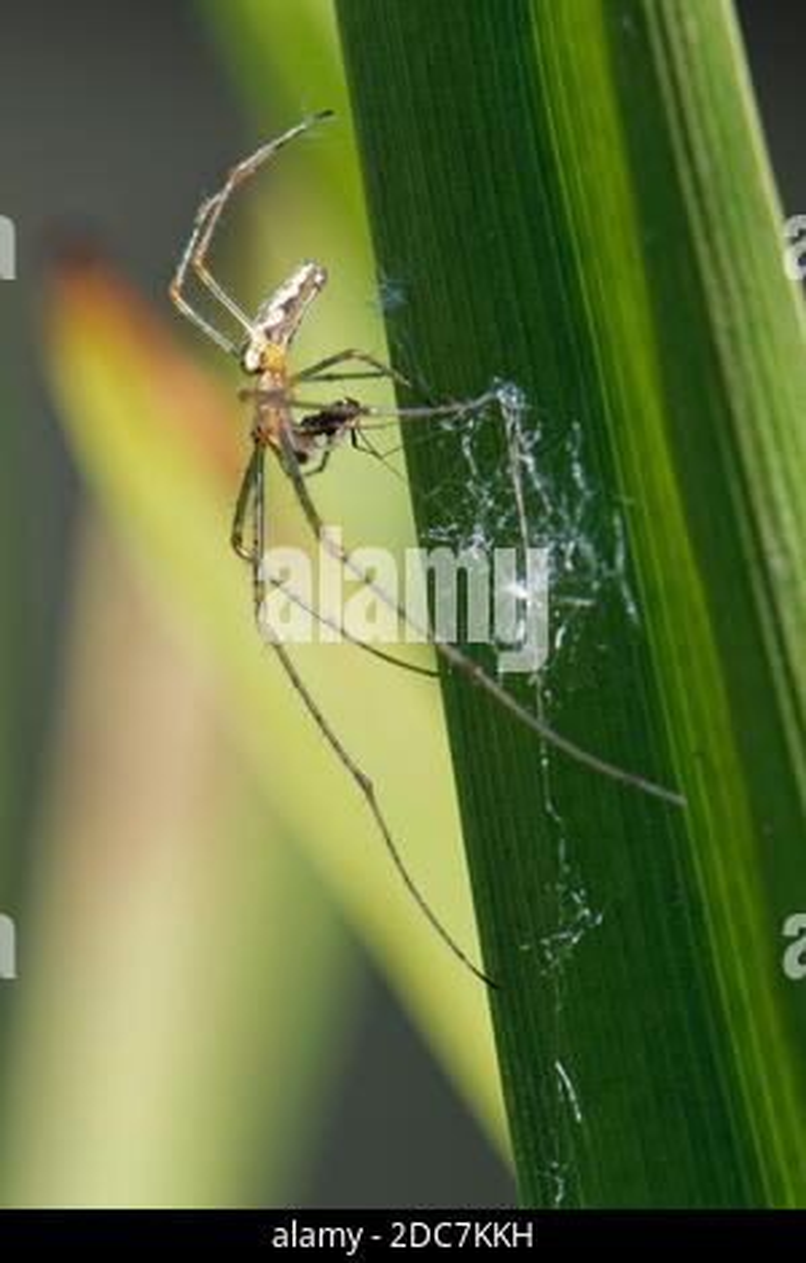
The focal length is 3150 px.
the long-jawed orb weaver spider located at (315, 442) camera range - 6 inches
